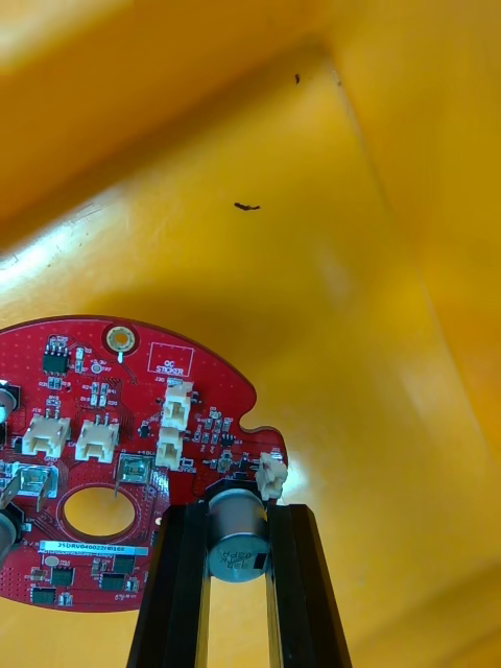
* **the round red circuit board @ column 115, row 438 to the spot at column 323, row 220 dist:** 8.9 centimetres
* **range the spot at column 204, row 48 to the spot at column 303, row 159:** 4.6 centimetres
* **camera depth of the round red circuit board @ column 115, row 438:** 10.0 centimetres
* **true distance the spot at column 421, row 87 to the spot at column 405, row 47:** 0.9 centimetres
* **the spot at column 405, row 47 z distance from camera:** 9.2 centimetres
